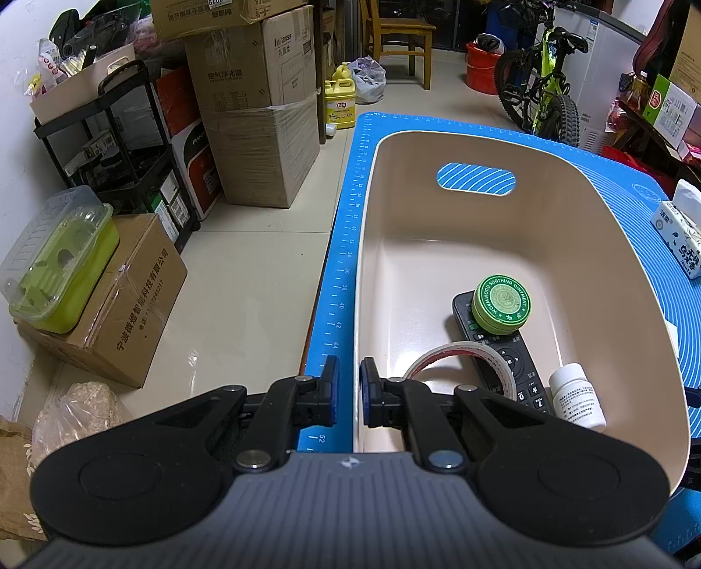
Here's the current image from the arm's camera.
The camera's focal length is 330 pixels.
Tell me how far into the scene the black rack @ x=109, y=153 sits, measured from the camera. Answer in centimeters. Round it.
65 cm.
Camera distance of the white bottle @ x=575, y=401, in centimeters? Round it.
19 cm.
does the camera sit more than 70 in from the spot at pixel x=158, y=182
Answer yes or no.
No.
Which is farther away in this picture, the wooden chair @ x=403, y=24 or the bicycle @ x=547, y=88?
The wooden chair.
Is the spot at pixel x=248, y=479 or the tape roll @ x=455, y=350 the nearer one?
The spot at pixel x=248, y=479.
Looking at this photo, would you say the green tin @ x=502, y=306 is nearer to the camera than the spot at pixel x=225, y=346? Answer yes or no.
Yes.
